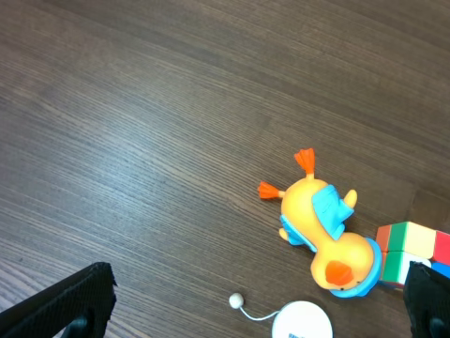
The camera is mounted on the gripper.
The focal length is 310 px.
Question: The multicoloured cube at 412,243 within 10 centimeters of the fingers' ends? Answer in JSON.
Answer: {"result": false}

